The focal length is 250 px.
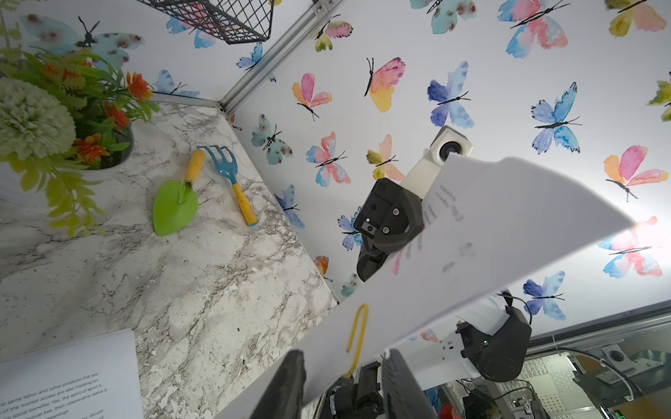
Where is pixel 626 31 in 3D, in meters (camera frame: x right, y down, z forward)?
(0.621, -0.356, 0.539)

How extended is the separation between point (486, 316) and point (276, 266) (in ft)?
1.529

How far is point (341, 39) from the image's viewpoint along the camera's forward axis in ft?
2.256

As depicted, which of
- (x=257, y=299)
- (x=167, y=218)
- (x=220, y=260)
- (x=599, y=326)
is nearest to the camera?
(x=167, y=218)

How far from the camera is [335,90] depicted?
72.1 centimetres

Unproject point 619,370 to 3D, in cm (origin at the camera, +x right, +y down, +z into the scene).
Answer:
(69.1, 36.7, 58.9)

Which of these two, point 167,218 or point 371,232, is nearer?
point 371,232

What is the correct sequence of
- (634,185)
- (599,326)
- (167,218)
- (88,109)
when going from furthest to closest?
1. (599,326)
2. (634,185)
3. (167,218)
4. (88,109)

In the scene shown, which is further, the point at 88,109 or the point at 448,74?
the point at 448,74

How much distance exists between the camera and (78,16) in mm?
374

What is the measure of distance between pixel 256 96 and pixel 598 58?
85.6 cm

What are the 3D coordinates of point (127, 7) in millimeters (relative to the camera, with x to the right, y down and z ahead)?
(-323, -293, 404)

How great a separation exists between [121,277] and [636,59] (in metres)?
1.049

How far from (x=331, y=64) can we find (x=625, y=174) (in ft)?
2.517

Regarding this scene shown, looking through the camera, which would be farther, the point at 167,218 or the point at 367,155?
the point at 367,155

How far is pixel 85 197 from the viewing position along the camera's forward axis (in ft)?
0.857

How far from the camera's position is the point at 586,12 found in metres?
0.551

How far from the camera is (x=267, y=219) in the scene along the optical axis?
2.285 ft

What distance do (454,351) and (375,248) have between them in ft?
1.029

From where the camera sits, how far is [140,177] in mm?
449

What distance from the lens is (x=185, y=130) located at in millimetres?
591

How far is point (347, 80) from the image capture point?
0.707 metres

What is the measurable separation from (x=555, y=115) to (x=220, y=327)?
0.853 metres
